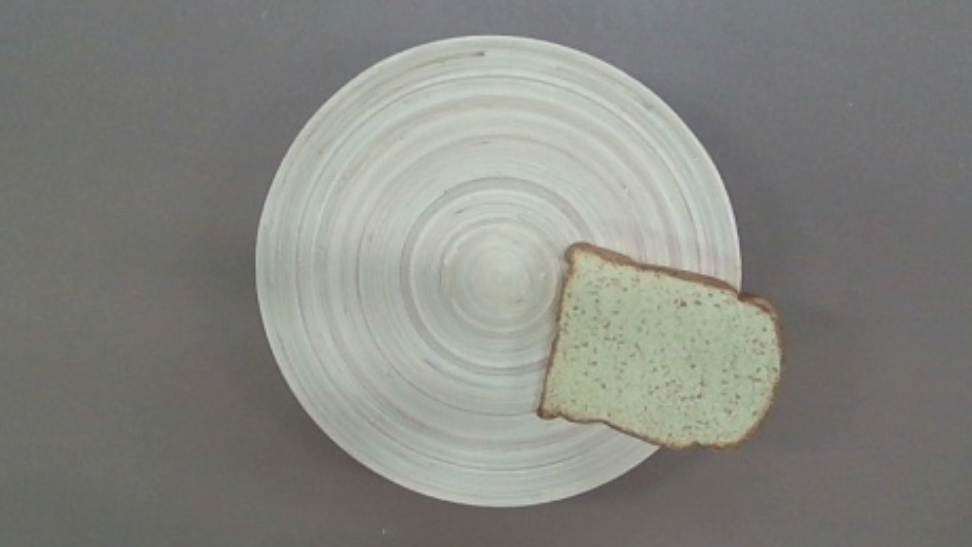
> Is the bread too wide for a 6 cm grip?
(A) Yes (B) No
(A) Yes
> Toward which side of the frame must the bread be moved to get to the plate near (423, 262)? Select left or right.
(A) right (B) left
(B) left
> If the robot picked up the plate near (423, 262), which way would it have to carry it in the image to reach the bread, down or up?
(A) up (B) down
(B) down
